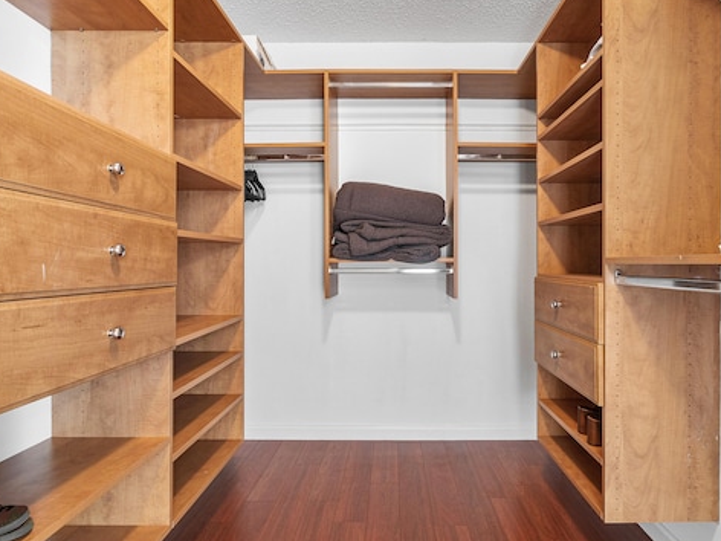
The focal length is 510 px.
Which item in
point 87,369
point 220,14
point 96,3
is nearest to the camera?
point 87,369

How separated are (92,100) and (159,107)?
201mm

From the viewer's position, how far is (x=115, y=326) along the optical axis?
1182 millimetres

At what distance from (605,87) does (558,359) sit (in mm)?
961

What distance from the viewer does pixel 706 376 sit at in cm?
146

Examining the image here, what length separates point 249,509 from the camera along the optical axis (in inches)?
77.7

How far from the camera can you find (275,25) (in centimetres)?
248

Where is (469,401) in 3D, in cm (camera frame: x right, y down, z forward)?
(57, 68, 267)

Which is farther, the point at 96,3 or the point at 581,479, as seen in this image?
the point at 581,479

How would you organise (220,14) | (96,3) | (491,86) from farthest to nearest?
(491,86) > (220,14) > (96,3)

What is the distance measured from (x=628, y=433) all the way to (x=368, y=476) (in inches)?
45.2

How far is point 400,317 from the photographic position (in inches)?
106

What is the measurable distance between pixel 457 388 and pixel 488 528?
909 millimetres

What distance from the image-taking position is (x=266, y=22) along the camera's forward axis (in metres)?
2.46

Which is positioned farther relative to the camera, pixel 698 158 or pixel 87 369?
pixel 698 158

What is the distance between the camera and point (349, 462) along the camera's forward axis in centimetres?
239

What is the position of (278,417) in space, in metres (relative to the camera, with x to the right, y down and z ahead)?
(-0.43, 0.77, 2.71)

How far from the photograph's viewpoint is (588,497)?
160 cm

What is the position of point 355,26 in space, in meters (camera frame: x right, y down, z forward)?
(-0.02, -1.21, 2.48)

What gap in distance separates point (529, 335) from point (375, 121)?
1.38 metres

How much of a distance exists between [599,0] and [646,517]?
1681 millimetres

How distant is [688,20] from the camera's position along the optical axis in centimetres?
145

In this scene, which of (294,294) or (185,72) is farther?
(294,294)
